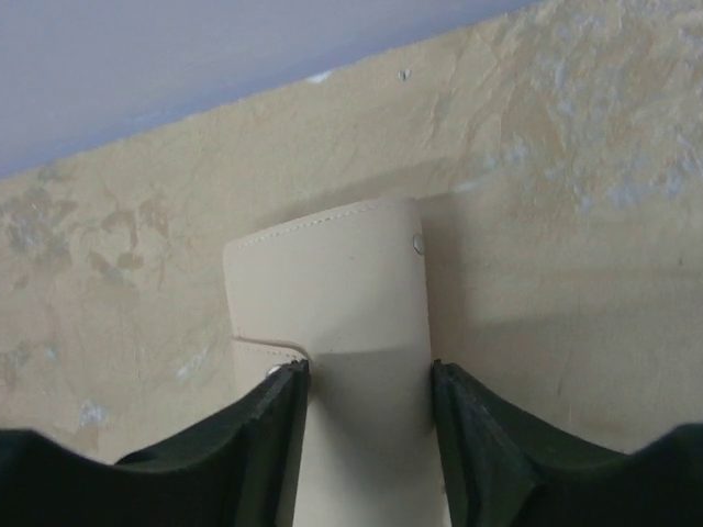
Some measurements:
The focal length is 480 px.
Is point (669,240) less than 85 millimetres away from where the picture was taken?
No.
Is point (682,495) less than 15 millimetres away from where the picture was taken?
No.
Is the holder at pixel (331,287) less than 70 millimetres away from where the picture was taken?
No.
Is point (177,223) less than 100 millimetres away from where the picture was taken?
No.
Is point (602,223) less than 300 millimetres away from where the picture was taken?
Yes.
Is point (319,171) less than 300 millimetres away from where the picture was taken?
Yes.
